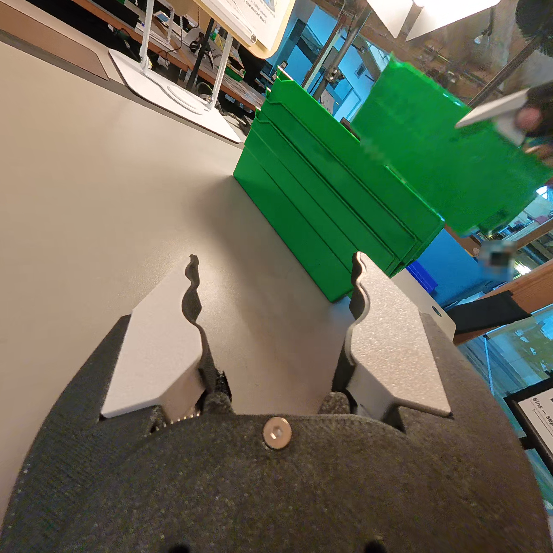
The depth of the surface at x=420, y=259 is ninety-one centimetres.
The image puts the surface at x=504, y=347 at a depth of four hundred forty-six centimetres.
Relative to the camera, the surface at x=271, y=111 is deeper than the surface at x=307, y=355 by nine centimetres.
The camera sees the surface at x=462, y=33 at a depth of four hundred eleven centimetres.
The surface at x=372, y=414 has a depth from the camera of seven centimetres.
